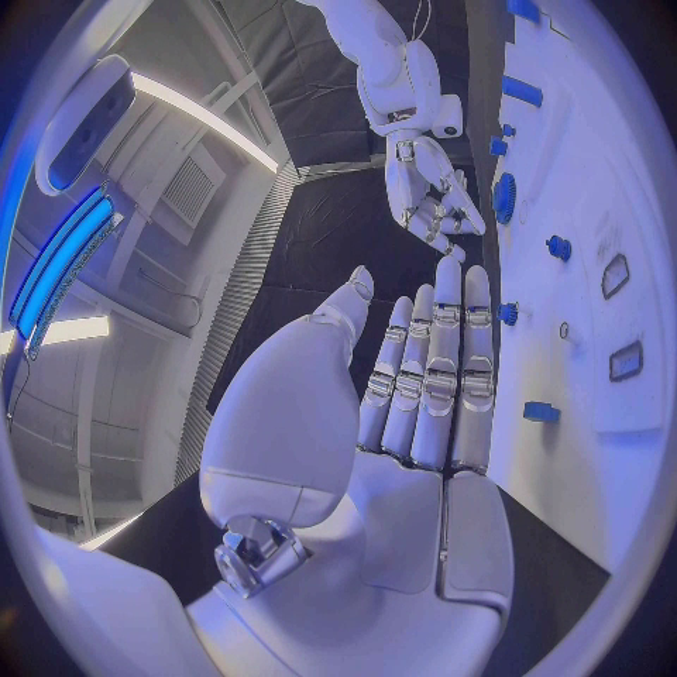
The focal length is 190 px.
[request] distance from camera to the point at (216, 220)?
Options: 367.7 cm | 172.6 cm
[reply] 172.6 cm
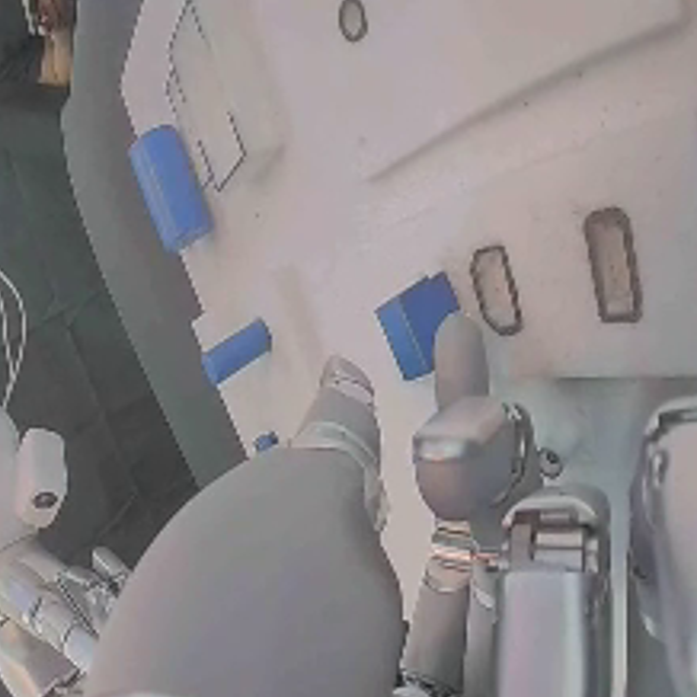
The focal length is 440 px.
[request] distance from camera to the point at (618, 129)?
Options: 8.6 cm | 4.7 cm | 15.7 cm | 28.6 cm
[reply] 8.6 cm
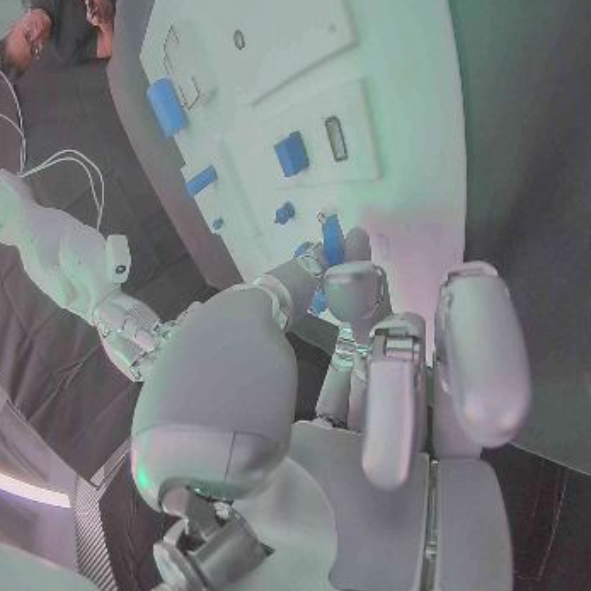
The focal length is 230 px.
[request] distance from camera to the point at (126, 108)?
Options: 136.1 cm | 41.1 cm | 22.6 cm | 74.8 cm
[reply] 41.1 cm
